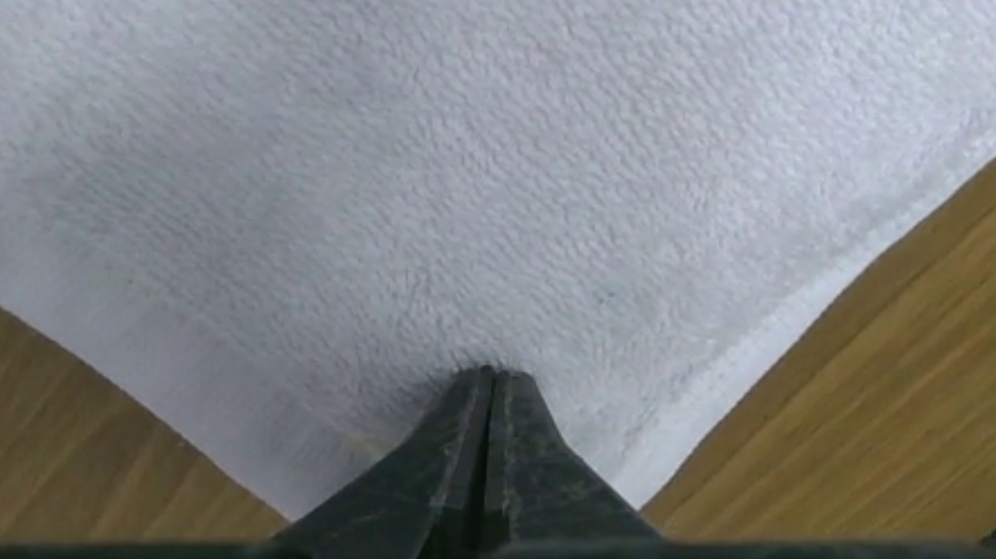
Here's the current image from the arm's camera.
how far left-right is the white towel located at 323,73 relative to the hand
Answer in centimeters. No need to be exact.

Left by 2 cm

Determine the axial distance between the fingertips and the white towel located at 323,73. Answer in centimeters. No need to be exact.

1 cm

